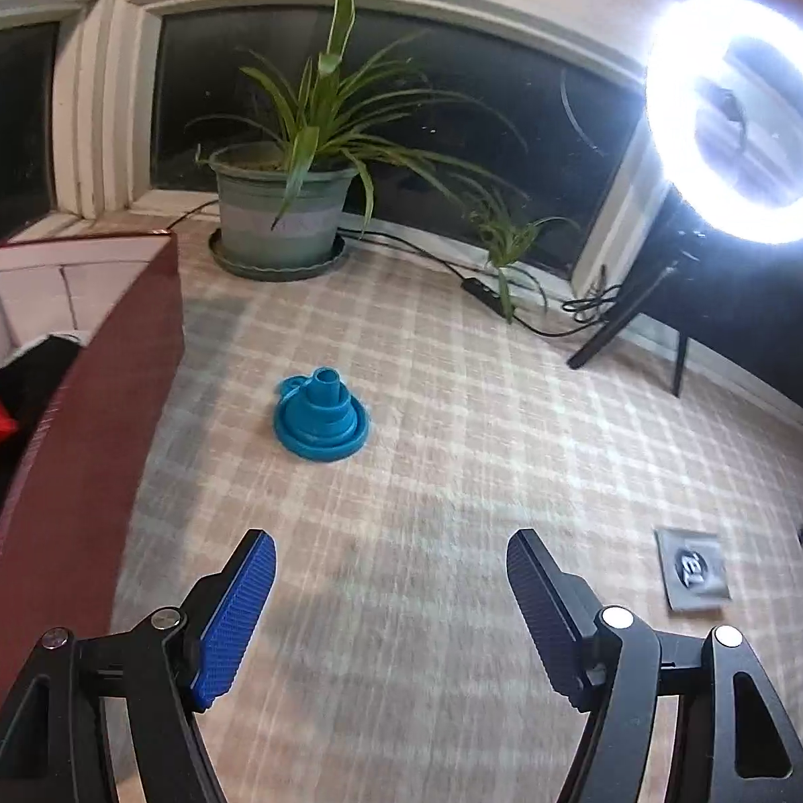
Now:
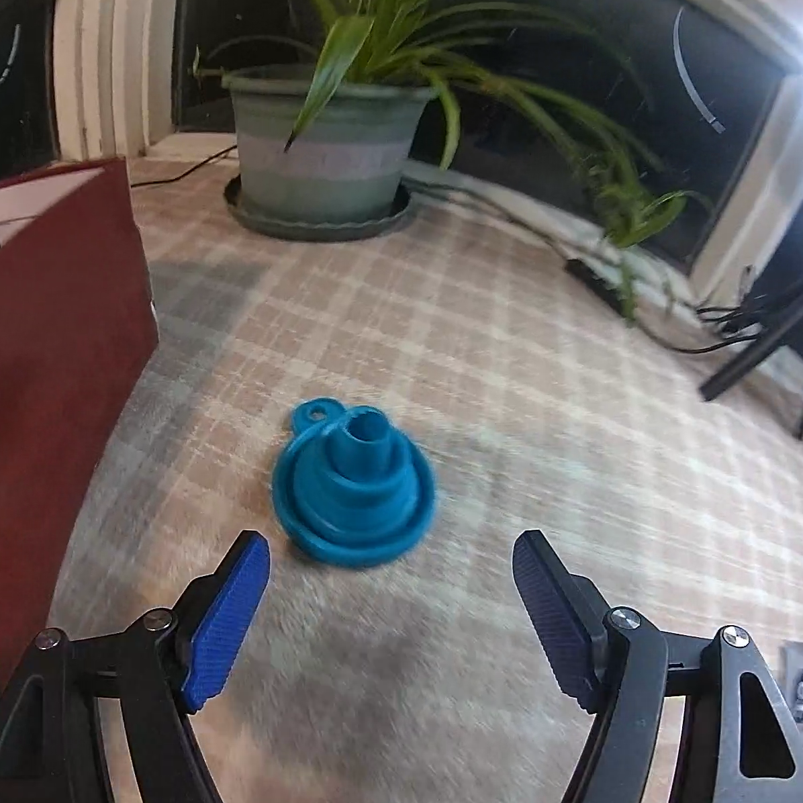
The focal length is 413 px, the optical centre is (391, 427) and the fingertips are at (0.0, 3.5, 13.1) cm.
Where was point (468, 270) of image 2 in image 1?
[388, 294]
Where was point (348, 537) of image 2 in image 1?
[321, 442]
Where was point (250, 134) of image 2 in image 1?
[232, 206]
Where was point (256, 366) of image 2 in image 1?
[253, 361]
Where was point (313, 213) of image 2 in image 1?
[277, 261]
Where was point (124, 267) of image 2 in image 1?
[173, 301]
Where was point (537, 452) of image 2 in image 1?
[432, 401]
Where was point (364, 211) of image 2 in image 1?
[312, 258]
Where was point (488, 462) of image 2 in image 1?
[400, 405]
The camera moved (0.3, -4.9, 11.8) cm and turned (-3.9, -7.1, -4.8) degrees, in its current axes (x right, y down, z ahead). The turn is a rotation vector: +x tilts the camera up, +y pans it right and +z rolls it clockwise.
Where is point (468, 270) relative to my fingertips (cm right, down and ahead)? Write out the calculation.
Match in image 1: (388, 294)
Lens distortion: too large to triangulate
Depth ≈ 28.0 cm
Right of the camera ≈ 5.6 cm
Down from the camera ≈ -11.4 cm
Offset = (right, down, depth) - fingertips = (5.6, -11.4, 28.0) - (0.0, 3.5, 13.1) = (5.6, -14.9, 14.9) cm
Is that point where the fingertips would close? no
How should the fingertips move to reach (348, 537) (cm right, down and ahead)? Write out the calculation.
Match in image 1: (321, 442)
Lens distortion: small
Without the rotation = (321, 442) rotated by (3.9, 7.1, 4.8) degrees = (373, 410)
Parallax in y = 410 - 537 = -127 px
Pixels from centre = 410 - 427 = -17 px
Depth = (focal length * move down - pixels from centre * move ahead) / parallax = (413 * (-4.9) - (-17) * 11.8) / (-127) = (-2023.7 - (-200.6)) / (-127) = -1823.1 / (-127) = 14.4 cm
Right of the camera = (x - centre x) * depth / focal length = (348 - 391) * 14.4 / 413 = -1.5 cm
Down from the camera = (y - centre y) * depth / focal length = (537 - 427) * 14.4 / 413 = 3.8 cm
Offset = (right, down, depth) - fingertips = (-1.5, 3.8, 14.4) - (0.0, 3.5, 13.1) = (-1.5, 0.3, 1.3) cm
Is that point where the fingertips would close? maybe
